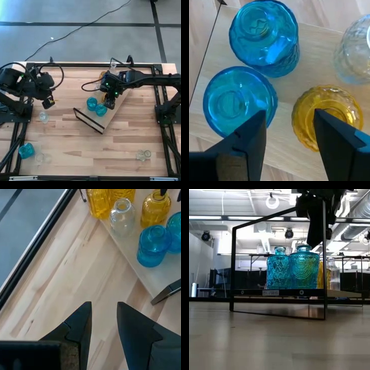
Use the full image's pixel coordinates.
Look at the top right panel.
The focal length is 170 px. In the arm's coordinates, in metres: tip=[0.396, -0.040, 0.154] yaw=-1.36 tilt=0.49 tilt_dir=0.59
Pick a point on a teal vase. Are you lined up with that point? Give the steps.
Teal vase: at (240, 101)
Spot straight below the gripper: (295, 113)
Error right in the image ~ -0.044 m
Error up in the image ~ 0.010 m
Image right, in the arm's axes = (cos(yaw), sin(yaw)) = (cos(-1.36), sin(-1.36)) = (0.209, -0.978)
Image up, in the arm's axes = (-sin(yaw), cos(yaw)) = (0.978, 0.209)
Move = error right * image right + error up * image up = -0.044 * (0.209, -0.978) + 0.010 * (0.978, 0.209) = (0.001, 0.045) m
Target = tip + move = (0.396, -0.040) + (0.001, 0.045) = (0.397, 0.005) m
Distance to move = sqrt(0.001**2 + 0.045**2) = 0.045 m
Lined up (within 0.02 m)? 0.045 >= 0.02, so no
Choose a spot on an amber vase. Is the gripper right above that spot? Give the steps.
Amber vase: at (339, 99)
Spot straight below the gripper: (295, 113)
Error right in the image ~ 0.034 m
Error up in the image ~ 0.012 m
Image right, in the arm's axes = (cos(yaw), sin(yaw)) = (cos(-1.36), sin(-1.36)) = (0.209, -0.978)
Image up, in the arm's axes = (-sin(yaw), cos(yaw)) = (0.978, 0.209)
Move = error right * image right + error up * image up = 0.034 * (0.209, -0.978) + 0.012 * (0.978, 0.209) = (0.019, -0.031) m
Target = tip + move = (0.396, -0.040) + (0.019, -0.031) = (0.415, -0.071) m
Distance to move = sqrt(0.019**2 + (-0.031)**2) = 0.036 m
Lined up (within 0.02 m)? 0.036 >= 0.02, so no
